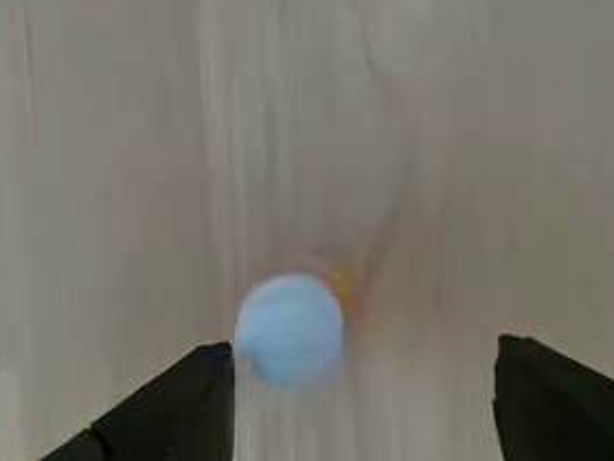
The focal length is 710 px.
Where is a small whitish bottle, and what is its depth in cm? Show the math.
Pixel: (290, 330)
Opposite edges: (277, 383), (306, 270)
Size in the image = √((306 − 277)² + (383 − 270)²) = 117 px
Physical size ≈ 1.9 cm
Distance = focal length × physical size / size in the image = 710 × 1.9 / 117 = 11.5 cm
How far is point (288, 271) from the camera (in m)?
0.150
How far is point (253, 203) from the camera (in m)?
0.149
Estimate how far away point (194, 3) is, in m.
0.146
